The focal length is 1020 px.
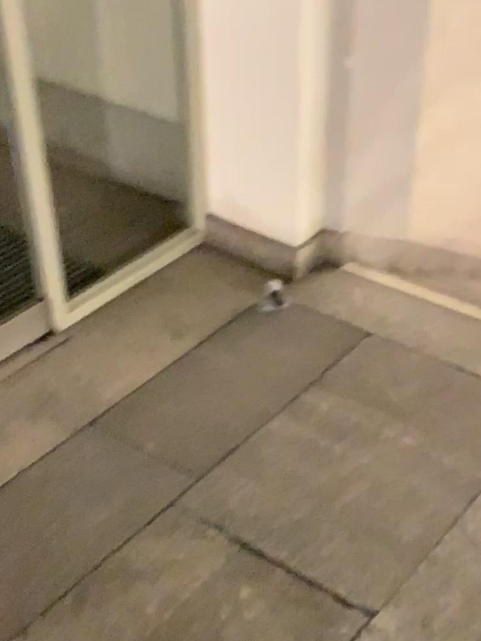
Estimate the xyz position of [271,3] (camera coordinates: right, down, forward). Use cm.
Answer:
(8, -85, 280)

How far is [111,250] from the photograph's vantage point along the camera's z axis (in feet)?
11.1

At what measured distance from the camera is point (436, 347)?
9.38 feet

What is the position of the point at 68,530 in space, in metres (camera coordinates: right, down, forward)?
(-0.39, 0.48, 2.29)

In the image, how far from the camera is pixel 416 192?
380cm

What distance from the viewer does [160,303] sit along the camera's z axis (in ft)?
10.1

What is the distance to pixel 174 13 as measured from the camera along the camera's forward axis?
316cm

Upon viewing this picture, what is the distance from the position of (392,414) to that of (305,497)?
38 centimetres

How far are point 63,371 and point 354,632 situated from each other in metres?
1.15

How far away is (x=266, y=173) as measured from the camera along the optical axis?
3.08m

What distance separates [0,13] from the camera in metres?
3.20

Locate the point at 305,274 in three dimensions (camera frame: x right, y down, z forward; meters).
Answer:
(0.20, -0.14, 3.22)

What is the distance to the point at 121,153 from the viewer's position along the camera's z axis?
351cm

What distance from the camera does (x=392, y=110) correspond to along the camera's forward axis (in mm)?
3456

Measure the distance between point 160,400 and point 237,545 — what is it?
22.2 inches
